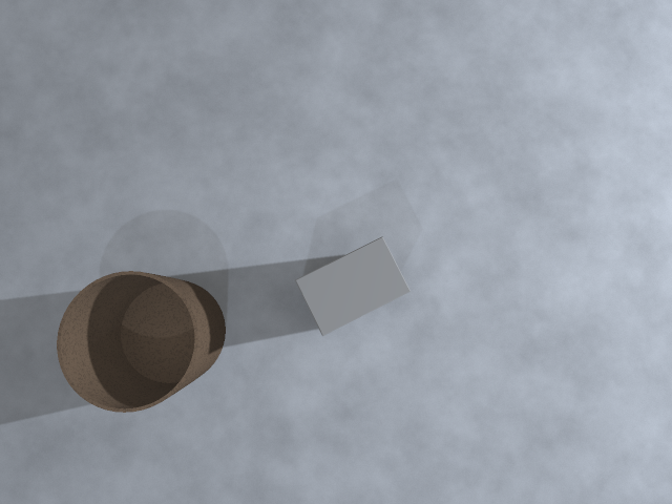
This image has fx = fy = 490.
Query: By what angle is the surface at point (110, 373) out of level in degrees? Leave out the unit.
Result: 89
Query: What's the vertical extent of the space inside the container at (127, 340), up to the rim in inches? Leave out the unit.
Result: 4.3
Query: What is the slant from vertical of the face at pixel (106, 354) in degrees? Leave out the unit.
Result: 1
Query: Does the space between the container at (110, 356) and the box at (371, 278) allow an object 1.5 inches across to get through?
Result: Yes.
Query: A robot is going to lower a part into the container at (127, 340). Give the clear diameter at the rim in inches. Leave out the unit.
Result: 3.9
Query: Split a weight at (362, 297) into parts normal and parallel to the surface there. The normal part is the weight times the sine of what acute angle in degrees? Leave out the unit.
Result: 90
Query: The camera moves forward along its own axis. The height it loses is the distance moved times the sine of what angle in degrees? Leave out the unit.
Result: 84
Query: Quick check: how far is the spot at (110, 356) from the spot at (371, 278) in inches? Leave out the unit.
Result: 9.9
